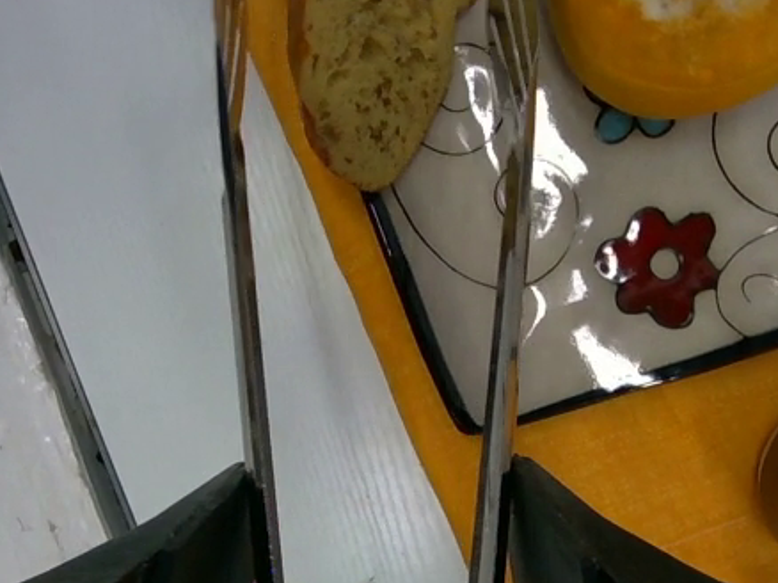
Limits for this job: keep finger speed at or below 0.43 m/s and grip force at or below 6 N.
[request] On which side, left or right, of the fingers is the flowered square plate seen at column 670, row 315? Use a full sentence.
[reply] The side of the gripper that the flowered square plate seen at column 670, row 315 is on is the right.
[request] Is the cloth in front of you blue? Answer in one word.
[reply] No
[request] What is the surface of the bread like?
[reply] It is pale yellowish-brown and dotted with small holes.
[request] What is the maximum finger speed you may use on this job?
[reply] 0.43 m/s
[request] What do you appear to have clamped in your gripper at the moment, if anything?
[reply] Nothing, the fingers look open
